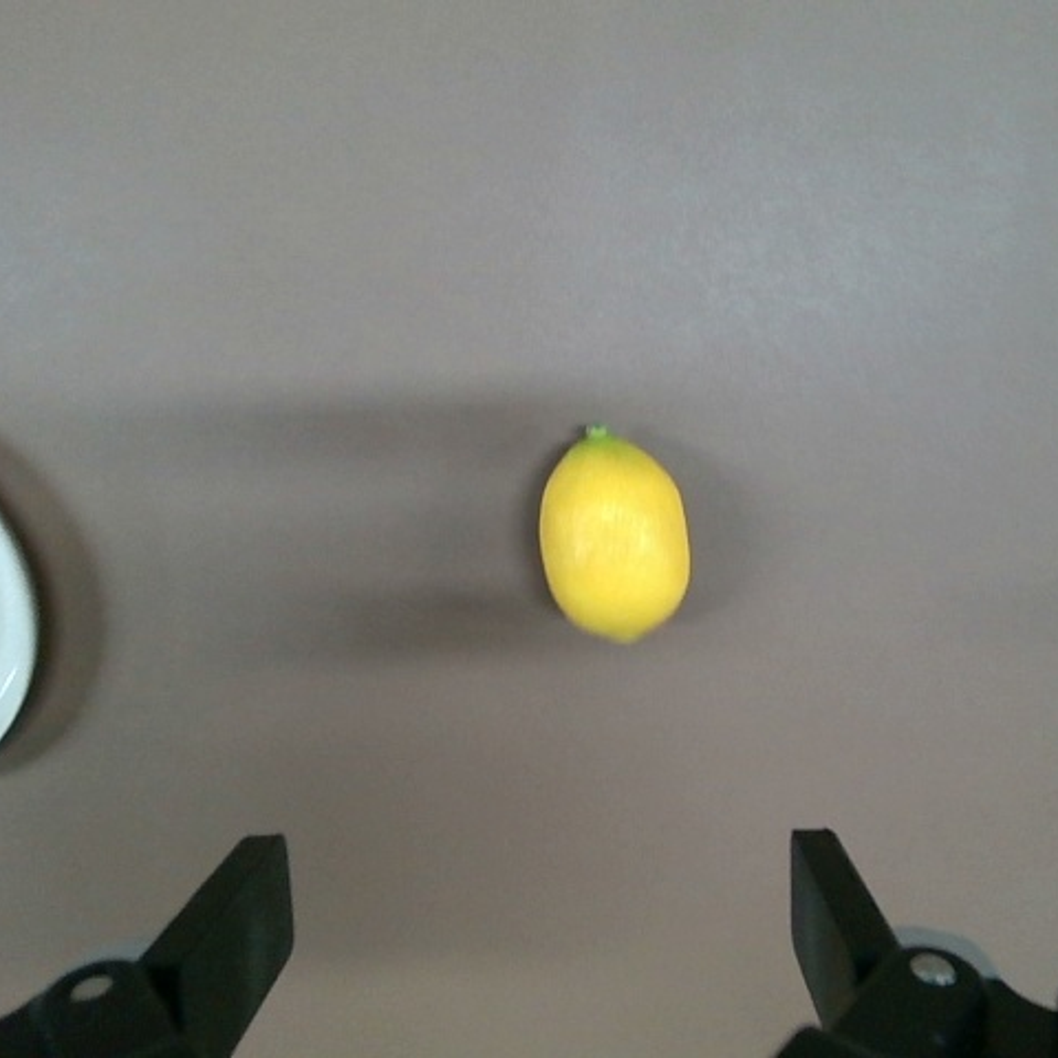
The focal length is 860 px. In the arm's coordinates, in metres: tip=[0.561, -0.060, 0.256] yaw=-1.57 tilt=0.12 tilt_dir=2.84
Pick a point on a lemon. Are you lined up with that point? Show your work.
Lemon: at (616, 545)
Spot straight below the gripper: (584, 567)
Gap right in the image ~ 0.013 m
Gap up in the image ~ 0.009 m
Image right, in the arm's axes = (cos(yaw), sin(yaw)) = (cos(-1.57), sin(-1.57)) = (0.001, -1.000)
Image up, in the arm's axes = (-sin(yaw), cos(yaw)) = (1.000, 0.001)
Move = gap right * image right + gap up * image up = 0.013 * (0.001, -1.000) + 0.009 * (1.000, 0.001) = (0.009, -0.013) m
New position = tip + move = (0.561, -0.060) + (0.009, -0.013) = (0.570, -0.073) m
Length of the move = sqrt(0.009**2 + (-0.013)**2) = 0.016 m
Lined up (within 0.02 m)? 0.016 < 0.02, so yes
